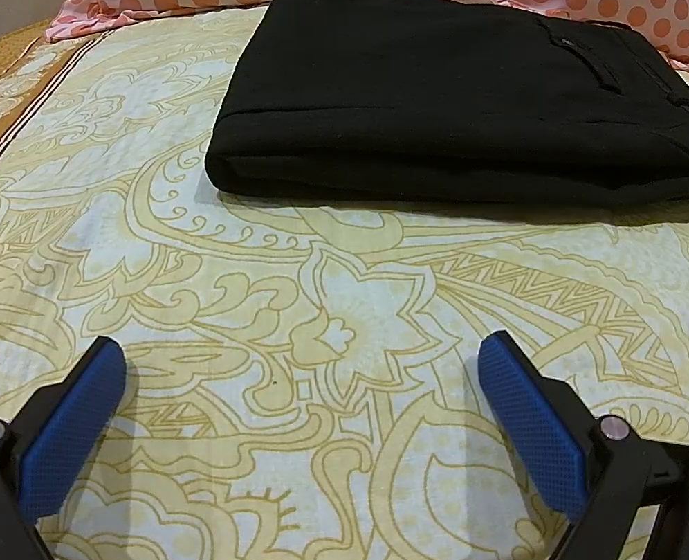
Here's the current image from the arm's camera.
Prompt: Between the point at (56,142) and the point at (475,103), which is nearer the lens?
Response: The point at (475,103) sits closer.

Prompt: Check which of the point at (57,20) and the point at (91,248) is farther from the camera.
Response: Farther: the point at (57,20)

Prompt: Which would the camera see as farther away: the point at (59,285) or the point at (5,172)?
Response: That's the point at (5,172).

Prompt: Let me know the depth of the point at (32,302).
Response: Maybe 120 mm.

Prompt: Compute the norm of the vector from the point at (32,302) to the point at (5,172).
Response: About 103 mm.

